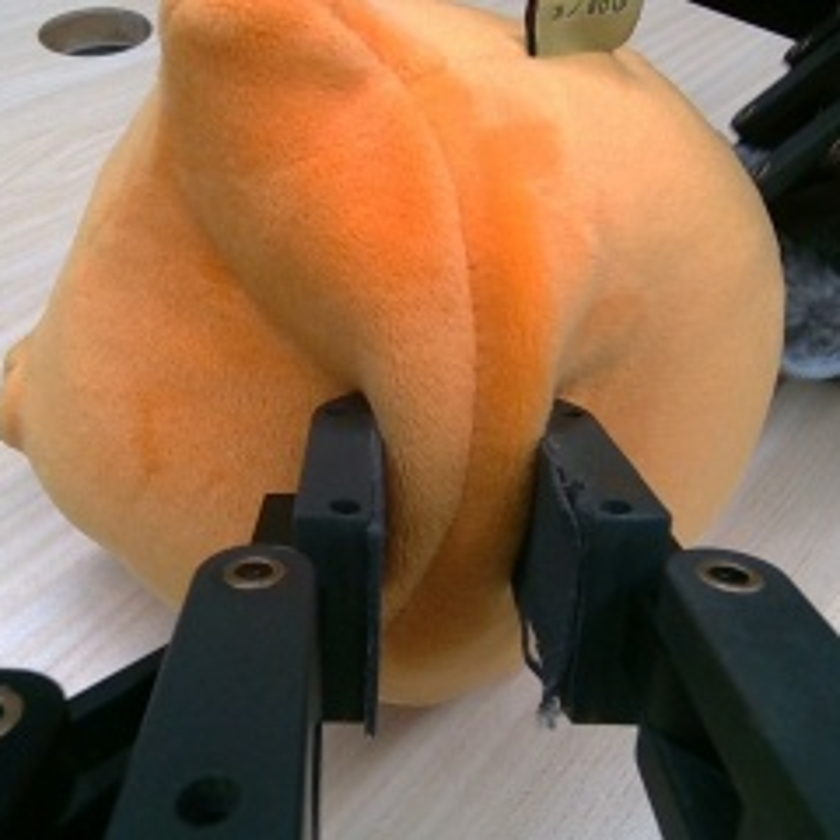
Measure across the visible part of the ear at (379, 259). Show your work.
Actual size ~ 2.8 cm
Opposite edges: (247, 290), (459, 241)
Size in the image = sqrt((459 - 247)**2 + (290 - 241)**2) = 218 px
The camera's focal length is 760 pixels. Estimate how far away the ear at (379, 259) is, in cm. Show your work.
Depth = focal length * actual size / size in the image = 760 * 2.8 / 218 = 9.8 cm
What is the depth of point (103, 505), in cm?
12.3
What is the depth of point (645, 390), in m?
0.115
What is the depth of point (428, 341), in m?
0.089
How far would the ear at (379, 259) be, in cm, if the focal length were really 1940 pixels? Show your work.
Depth = focal length * actual size / size in the image = 1940 * 2.8 / 218 = 24.9 cm
